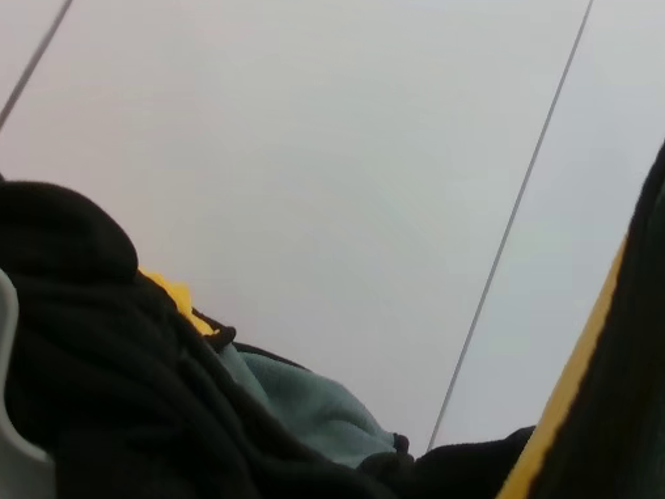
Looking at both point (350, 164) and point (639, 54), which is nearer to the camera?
point (350, 164)

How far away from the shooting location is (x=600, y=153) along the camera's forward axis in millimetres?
720

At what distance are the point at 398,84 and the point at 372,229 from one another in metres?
0.106

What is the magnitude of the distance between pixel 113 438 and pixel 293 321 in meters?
0.323

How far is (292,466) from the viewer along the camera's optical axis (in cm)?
25.8

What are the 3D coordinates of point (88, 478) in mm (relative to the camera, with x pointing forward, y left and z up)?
(204, 61, -57)

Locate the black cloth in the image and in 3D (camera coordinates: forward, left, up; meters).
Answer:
(114, 402), at (0.210, 0.056, -0.040)

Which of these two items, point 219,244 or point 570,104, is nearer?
point 219,244

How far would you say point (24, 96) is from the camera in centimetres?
42.6

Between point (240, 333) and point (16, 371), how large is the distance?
0.964ft

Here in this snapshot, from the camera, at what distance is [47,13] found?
43.0 centimetres

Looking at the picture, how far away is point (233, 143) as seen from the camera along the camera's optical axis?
494mm

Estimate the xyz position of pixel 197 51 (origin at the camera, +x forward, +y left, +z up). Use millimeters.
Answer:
(478, 81, 118)

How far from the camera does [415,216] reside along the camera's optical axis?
0.589 meters

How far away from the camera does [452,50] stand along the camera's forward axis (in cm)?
59.9

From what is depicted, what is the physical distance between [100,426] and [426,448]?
434 millimetres

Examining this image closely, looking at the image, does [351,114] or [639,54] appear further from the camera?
[639,54]

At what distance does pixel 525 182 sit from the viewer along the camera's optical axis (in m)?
0.662

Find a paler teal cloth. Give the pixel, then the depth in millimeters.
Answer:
[310,402], 432 millimeters
